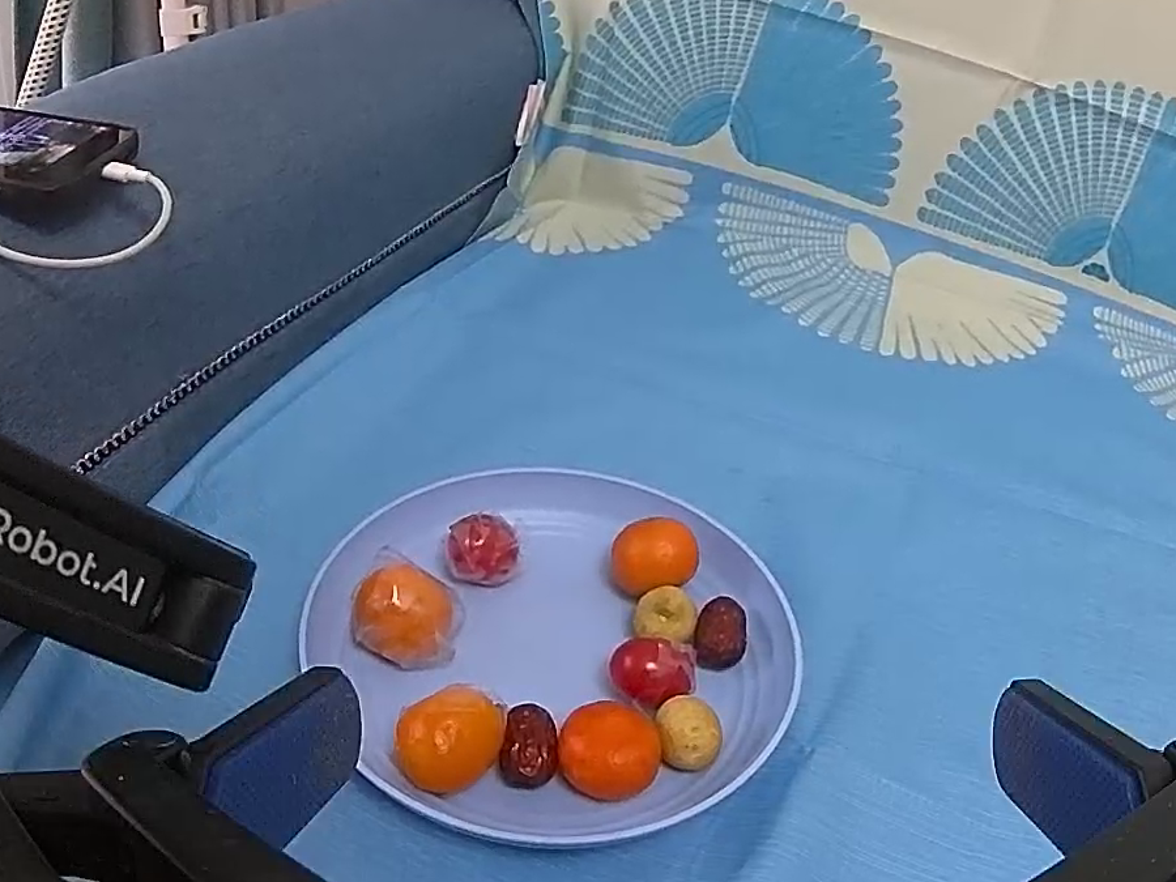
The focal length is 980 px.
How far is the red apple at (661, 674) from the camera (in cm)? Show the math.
Actual span ~ 3.2 cm
Edge pixels: (610, 669), (693, 678)
Span in the image = sqrt((693 - 610)**2 + (678 - 669)**2) = 83 px
Depth = focal length * actual span / span in the image = 980 * 3.2 / 83 = 37.8 cm
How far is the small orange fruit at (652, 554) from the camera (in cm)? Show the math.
Actual span ~ 3.8 cm
Edge pixels: (611, 566), (697, 543)
Span in the image = sqrt((697 - 611)**2 + (566 - 543)**2) = 89 px
Depth = focal length * actual span / span in the image = 980 * 3.8 / 89 = 41.8 cm
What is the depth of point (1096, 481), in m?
0.53
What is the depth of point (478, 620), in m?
0.40
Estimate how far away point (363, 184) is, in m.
0.55
